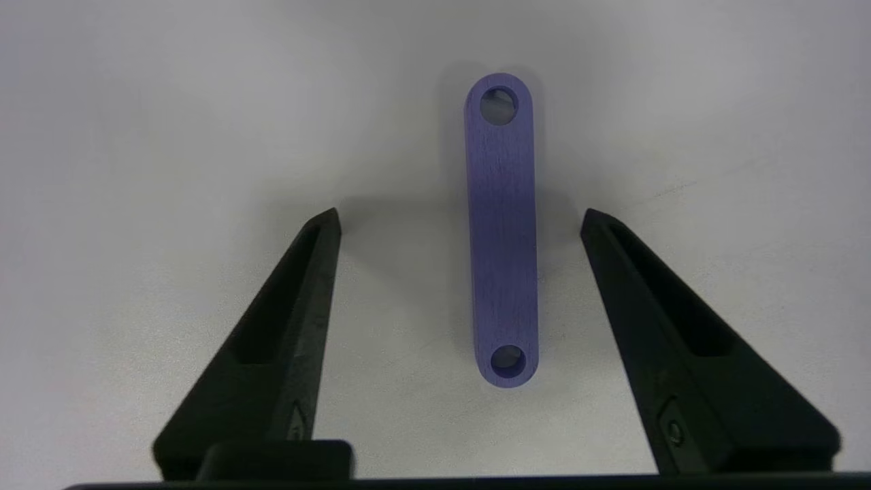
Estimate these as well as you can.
Side to side, the width of the short purple bar is about 1.8 centimetres.
The overall length of the short purple bar works out to 8.6 centimetres.
The depth of the short purple bar is 11.9 centimetres.
